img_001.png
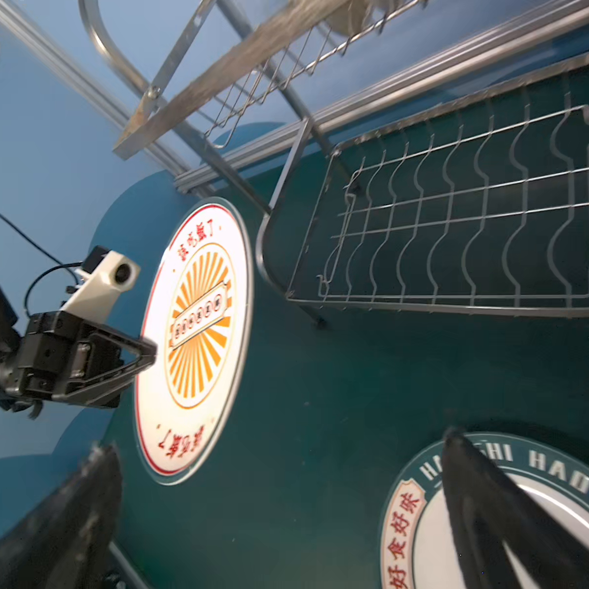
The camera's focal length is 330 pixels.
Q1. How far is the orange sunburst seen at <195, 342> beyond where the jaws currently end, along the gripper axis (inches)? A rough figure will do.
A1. 5

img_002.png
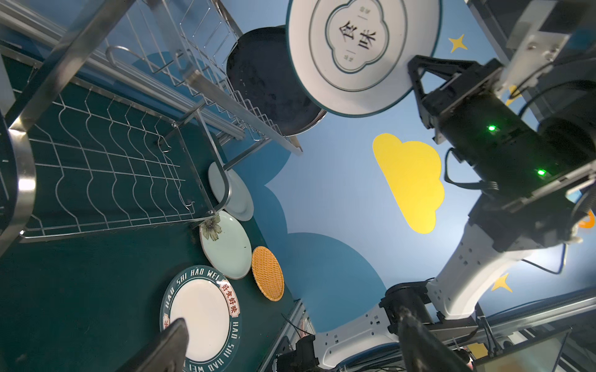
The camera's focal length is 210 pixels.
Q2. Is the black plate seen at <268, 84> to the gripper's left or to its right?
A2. left

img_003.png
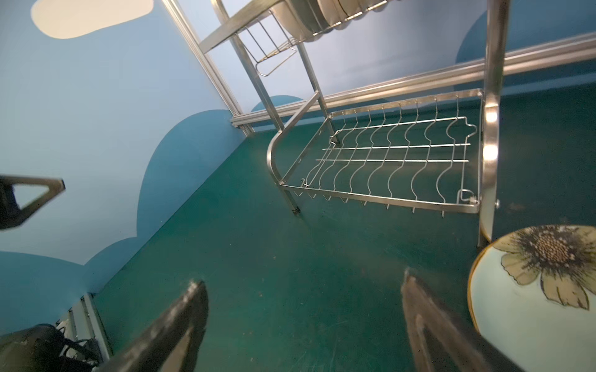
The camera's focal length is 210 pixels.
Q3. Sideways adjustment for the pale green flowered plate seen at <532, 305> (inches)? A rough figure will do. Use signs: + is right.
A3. 9

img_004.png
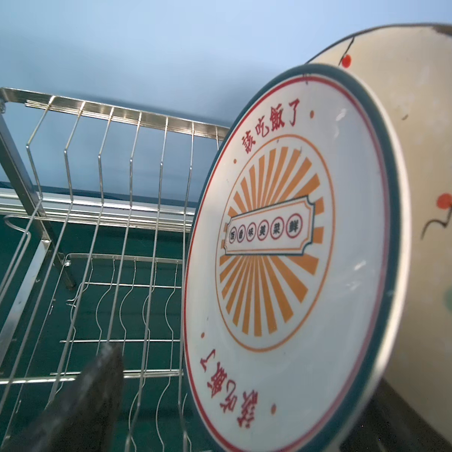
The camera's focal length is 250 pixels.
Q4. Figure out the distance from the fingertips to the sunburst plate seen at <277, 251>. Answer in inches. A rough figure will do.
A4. 2

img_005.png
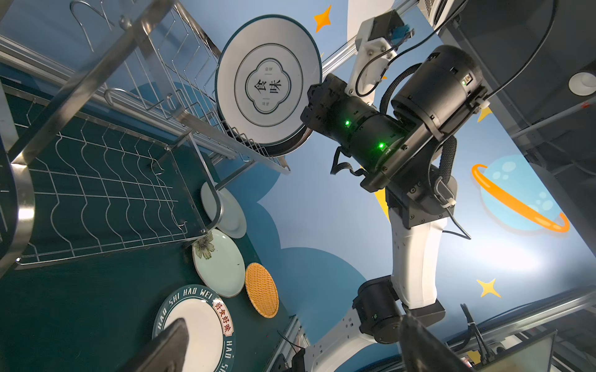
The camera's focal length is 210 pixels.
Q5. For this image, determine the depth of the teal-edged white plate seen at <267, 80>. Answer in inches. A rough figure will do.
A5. 15

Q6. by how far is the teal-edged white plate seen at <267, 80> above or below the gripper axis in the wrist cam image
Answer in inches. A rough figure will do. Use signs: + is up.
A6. 4

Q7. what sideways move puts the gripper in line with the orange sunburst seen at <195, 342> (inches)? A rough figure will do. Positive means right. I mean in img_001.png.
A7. -2

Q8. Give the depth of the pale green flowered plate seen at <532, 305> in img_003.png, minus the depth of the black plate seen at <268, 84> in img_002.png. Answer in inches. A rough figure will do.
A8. -6

